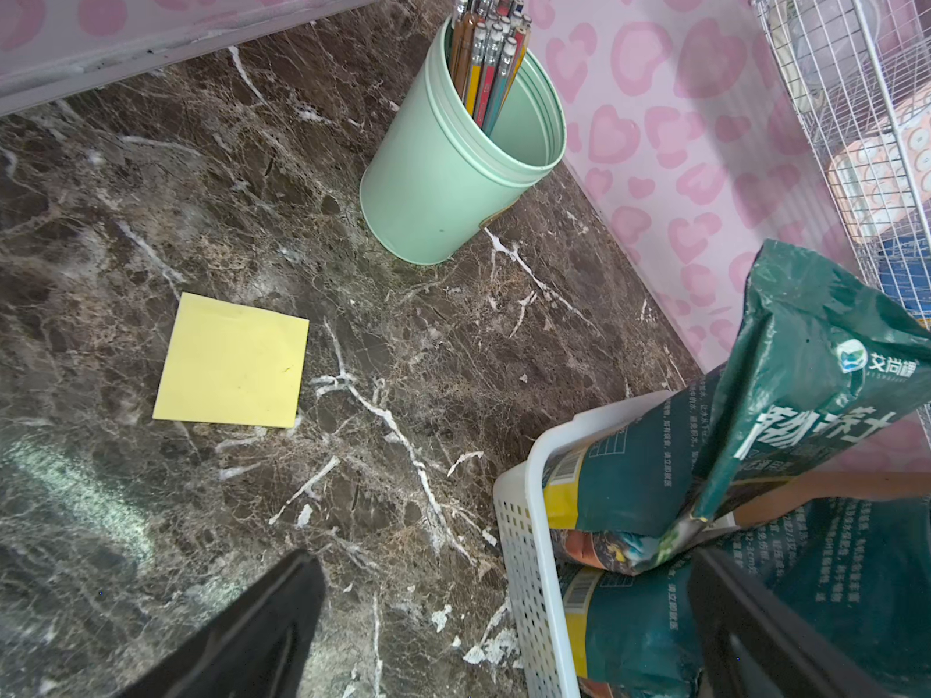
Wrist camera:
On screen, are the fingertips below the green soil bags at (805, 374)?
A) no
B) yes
B) yes
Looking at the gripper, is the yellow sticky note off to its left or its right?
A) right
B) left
B) left
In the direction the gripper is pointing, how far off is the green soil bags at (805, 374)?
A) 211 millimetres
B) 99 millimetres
B) 99 millimetres
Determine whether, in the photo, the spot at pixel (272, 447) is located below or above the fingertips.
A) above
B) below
A) above
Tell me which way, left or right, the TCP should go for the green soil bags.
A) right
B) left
A) right
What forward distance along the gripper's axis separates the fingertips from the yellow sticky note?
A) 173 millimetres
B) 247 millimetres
A) 173 millimetres
